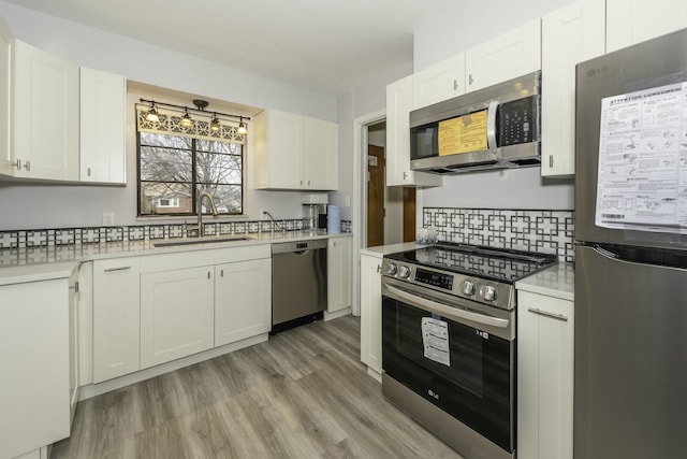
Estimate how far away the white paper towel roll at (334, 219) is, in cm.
346.5
